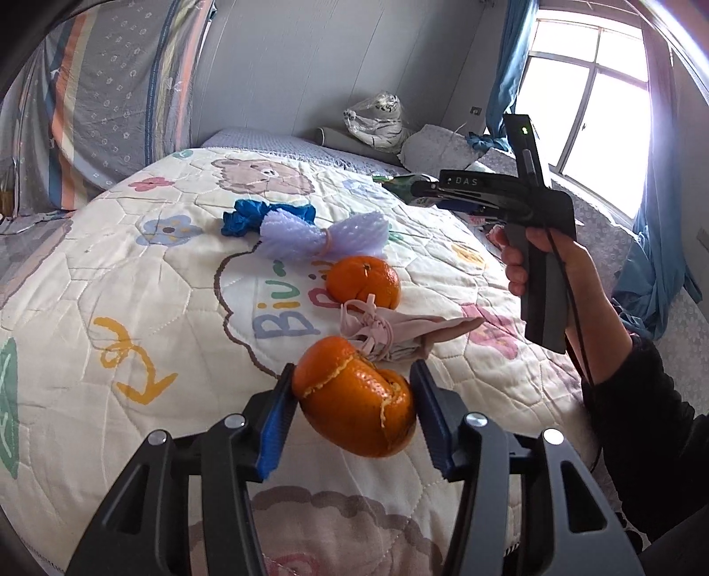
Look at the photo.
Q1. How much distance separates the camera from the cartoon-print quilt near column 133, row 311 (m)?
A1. approximately 0.152 m

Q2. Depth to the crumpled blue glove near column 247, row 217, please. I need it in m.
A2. approximately 0.273 m

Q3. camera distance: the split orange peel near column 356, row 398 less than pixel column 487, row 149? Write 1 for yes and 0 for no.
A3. 1

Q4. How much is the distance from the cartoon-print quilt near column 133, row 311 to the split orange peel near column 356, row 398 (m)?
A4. approximately 0.177 m

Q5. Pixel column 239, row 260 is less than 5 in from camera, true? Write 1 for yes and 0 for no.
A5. 0

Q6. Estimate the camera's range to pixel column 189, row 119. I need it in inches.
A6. approximately 50.7 in

